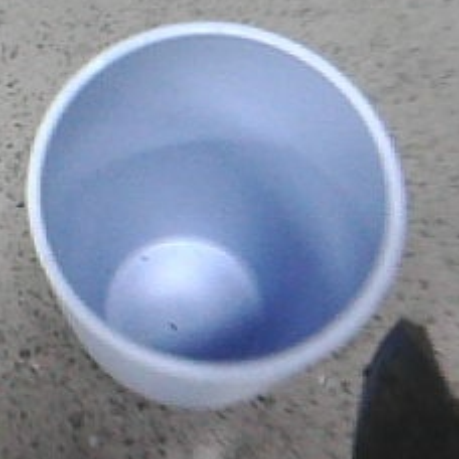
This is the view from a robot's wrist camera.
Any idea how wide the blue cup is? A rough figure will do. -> About 8 centimeters
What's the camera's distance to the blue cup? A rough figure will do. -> About 28 centimeters
